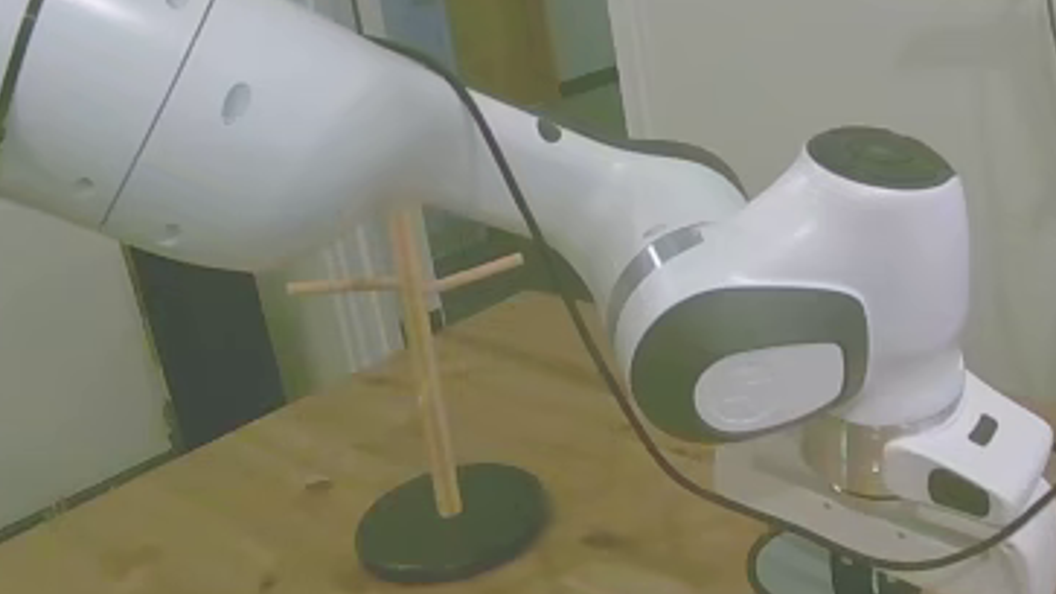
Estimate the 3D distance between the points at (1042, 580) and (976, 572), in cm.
3.7
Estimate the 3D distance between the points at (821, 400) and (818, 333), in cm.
3.6
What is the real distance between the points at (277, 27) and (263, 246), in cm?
7.9
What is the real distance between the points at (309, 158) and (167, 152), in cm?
4.6
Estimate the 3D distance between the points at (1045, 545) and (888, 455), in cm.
9.1
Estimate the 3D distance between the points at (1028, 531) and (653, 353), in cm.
21.2
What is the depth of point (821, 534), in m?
0.642
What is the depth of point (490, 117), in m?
0.544
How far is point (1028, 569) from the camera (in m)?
0.561
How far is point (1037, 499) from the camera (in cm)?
57.1
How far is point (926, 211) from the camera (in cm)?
51.1
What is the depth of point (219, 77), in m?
0.387
